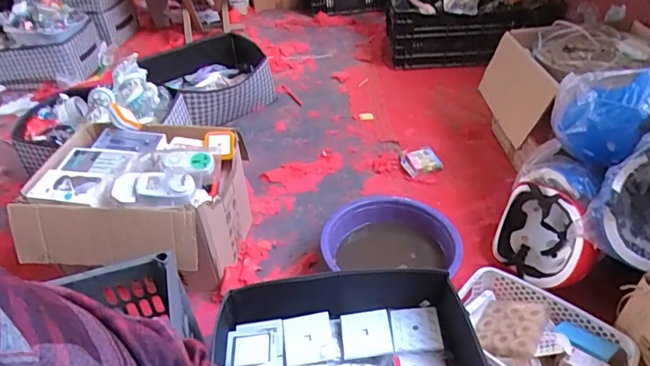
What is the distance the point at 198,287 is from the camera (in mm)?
1049

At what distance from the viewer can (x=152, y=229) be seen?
915 millimetres

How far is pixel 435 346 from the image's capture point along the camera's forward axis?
32.59 inches

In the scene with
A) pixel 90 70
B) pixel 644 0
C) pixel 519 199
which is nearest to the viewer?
pixel 519 199

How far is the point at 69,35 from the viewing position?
211.8cm

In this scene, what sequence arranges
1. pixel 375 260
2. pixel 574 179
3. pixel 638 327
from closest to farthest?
pixel 638 327 → pixel 574 179 → pixel 375 260

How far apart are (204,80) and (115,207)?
1056 mm

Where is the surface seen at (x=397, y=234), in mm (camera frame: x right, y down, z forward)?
(175, 123, 1150)

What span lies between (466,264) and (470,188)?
0.256m

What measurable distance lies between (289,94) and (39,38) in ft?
3.848

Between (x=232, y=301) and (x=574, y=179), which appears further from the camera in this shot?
(x=574, y=179)

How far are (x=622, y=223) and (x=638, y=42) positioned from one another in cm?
57.5

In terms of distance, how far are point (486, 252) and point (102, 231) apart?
864mm

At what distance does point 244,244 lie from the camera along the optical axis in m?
1.176

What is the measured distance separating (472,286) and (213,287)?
549 millimetres

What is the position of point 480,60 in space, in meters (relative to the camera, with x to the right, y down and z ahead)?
(0.604, -0.475, 1.855)

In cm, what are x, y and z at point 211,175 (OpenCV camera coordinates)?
(-23.7, -1.6, 99.5)

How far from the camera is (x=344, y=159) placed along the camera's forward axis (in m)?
1.494

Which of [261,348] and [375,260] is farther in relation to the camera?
[375,260]

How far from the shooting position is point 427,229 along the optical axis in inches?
44.34

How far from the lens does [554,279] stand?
950mm

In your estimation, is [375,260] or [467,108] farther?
[467,108]

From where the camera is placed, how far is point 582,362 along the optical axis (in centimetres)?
79.1
